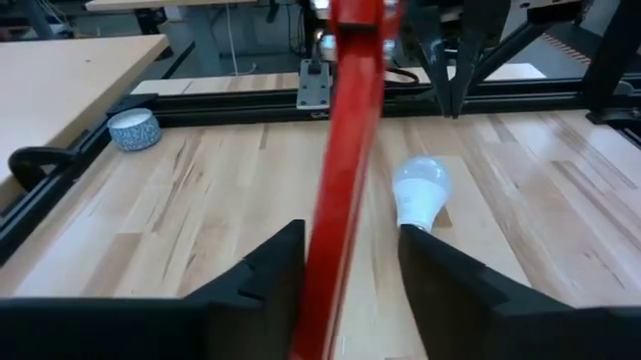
distance camera to the surface at 92,215 - 14.5 inches
distance camera to the surface at 288,154 - 17.4 inches
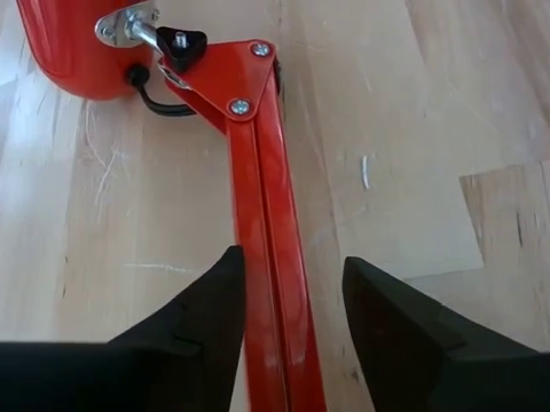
distance camera to the surface at 440,147 - 5.2 inches
distance camera to the surface at 290,321 - 3.9 inches
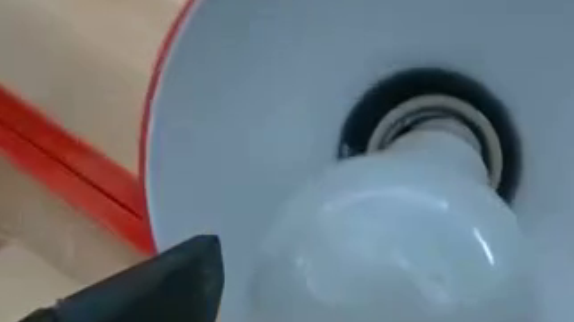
distance camera to the surface at 172,255 - 3.9 inches
distance camera to the surface at 72,109 - 10.5 inches
